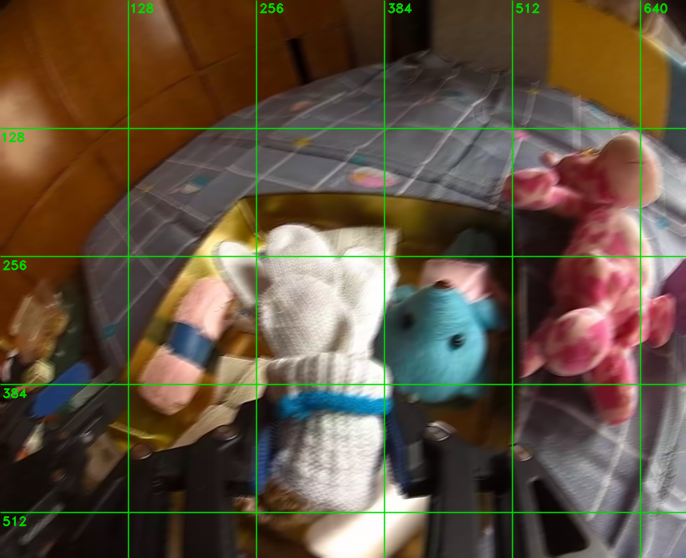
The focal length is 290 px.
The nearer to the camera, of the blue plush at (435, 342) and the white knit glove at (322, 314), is the white knit glove.
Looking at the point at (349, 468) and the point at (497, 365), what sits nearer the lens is the point at (349, 468).
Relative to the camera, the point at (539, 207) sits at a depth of 7.3 in.
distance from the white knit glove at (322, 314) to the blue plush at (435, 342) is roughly 3.2 in
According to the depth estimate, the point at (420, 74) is 23.9 in from the camera.
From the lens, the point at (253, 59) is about 29.3 in away.
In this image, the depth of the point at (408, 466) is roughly 2.5 in.
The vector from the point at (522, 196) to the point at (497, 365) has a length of 4.9 in.
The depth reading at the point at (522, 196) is 7.2 in.
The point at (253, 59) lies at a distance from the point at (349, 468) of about 43.0 in.
